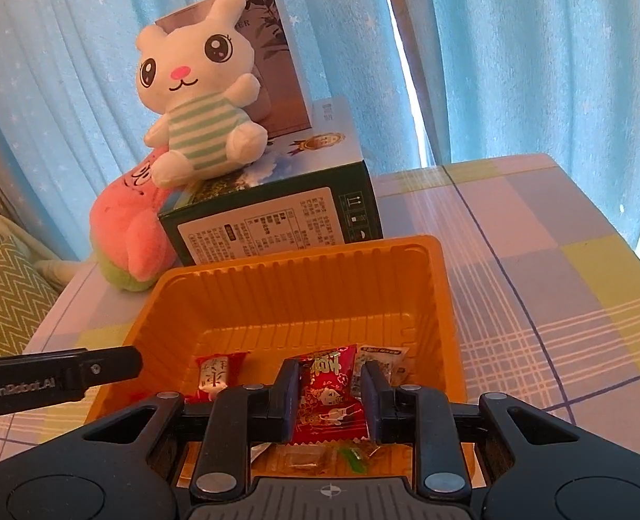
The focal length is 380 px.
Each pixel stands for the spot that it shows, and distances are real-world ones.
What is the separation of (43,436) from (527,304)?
51.6cm

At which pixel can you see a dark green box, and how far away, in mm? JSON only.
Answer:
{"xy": [274, 219], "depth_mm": 350}

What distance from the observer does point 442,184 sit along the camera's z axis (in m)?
0.504

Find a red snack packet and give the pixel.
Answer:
(329,396)

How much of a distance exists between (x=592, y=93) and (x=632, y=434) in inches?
20.25

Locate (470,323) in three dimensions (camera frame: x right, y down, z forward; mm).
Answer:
(128, 54, 314)

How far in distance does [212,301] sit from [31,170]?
1068 millimetres

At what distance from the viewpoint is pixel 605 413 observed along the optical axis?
0.690ft

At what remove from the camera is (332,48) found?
0.495 metres

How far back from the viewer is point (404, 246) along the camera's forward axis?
0.314 metres

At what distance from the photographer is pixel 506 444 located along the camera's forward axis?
0.210 ft

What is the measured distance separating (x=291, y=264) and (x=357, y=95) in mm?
316

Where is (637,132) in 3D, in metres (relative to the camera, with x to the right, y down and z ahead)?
(0.501, -0.212, 0.443)

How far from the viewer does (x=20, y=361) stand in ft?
0.391

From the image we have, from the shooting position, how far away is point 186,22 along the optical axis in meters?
0.338

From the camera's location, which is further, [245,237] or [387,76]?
[387,76]

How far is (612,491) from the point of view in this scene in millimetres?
43

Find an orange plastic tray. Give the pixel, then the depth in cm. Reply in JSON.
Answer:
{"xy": [310, 281], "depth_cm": 34.5}

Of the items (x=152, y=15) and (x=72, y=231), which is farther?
(x=72, y=231)

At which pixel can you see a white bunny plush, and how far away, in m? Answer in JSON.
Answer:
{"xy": [201, 88], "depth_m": 0.315}

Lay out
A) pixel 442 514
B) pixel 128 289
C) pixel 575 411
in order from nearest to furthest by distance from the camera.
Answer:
pixel 442 514 < pixel 575 411 < pixel 128 289

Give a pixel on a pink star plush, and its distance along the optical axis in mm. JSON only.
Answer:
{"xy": [133, 229], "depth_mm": 422}
